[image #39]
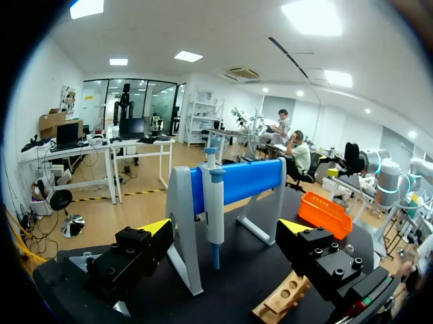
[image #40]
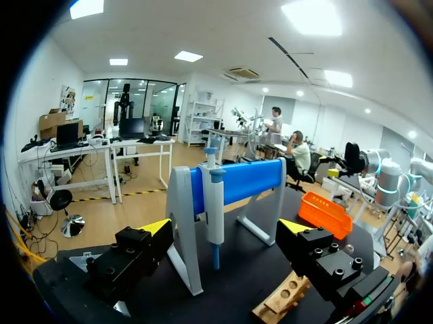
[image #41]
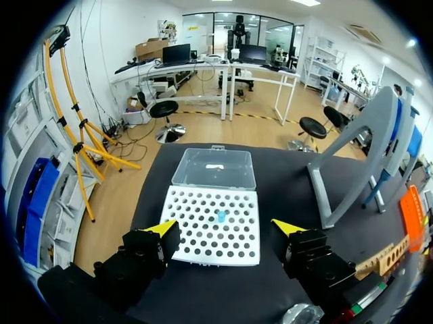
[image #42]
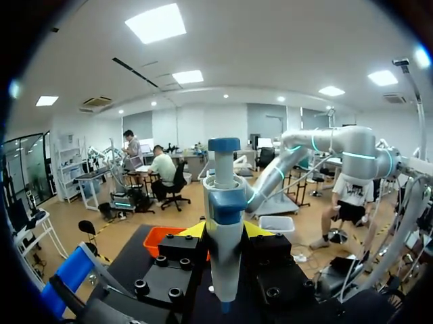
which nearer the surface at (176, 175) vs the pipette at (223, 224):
The pipette at (223, 224)
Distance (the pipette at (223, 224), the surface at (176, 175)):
7.9 ft
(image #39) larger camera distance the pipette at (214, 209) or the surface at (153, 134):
The surface at (153, 134)
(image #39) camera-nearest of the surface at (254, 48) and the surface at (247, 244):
The surface at (247, 244)
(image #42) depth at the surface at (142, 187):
9.3 ft
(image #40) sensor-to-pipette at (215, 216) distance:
0.6 ft
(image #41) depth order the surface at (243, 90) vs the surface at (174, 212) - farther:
The surface at (243, 90)
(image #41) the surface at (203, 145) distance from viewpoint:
1.2 ft
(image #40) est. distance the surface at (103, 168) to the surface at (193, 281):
9.8 ft
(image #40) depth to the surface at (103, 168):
6.8 ft
